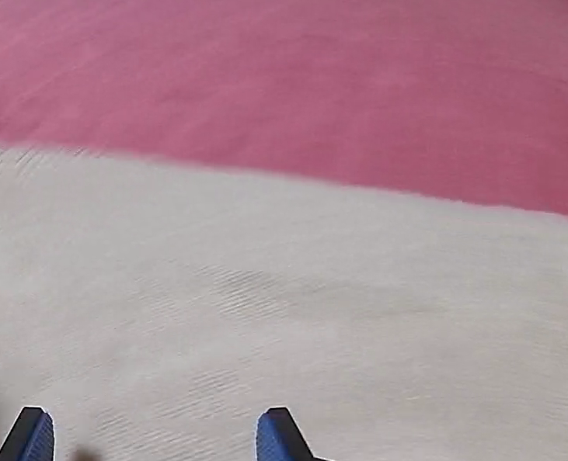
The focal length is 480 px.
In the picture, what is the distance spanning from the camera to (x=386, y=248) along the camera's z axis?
0.195 metres

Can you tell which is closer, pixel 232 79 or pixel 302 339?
pixel 302 339

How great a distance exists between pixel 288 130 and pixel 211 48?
13.2 cm

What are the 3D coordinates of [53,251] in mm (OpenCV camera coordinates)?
(-98, 8, 187)

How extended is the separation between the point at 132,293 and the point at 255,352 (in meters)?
0.053

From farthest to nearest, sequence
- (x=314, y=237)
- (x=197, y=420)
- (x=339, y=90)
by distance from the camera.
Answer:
(x=339, y=90), (x=314, y=237), (x=197, y=420)

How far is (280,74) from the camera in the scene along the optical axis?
1.050ft

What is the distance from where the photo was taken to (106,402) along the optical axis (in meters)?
0.139

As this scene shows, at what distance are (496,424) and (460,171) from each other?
0.481 feet

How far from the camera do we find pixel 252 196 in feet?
0.710

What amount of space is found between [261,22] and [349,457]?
0.368m

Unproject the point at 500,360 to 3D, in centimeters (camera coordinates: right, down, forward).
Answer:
(8.2, 4.3, 15.8)

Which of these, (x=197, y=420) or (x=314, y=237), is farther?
(x=314, y=237)

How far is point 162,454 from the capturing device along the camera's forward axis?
128mm

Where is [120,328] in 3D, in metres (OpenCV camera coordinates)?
(-0.057, 0.035, 0.160)

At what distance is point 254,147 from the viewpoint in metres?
0.254

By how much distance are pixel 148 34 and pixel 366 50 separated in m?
0.182

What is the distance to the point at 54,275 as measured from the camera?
177mm

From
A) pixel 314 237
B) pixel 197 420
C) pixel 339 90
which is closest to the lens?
pixel 197 420

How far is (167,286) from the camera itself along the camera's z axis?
0.175 metres

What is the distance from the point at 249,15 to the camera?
1.350ft

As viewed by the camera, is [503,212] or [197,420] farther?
[503,212]

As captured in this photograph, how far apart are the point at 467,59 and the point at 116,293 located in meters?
0.344
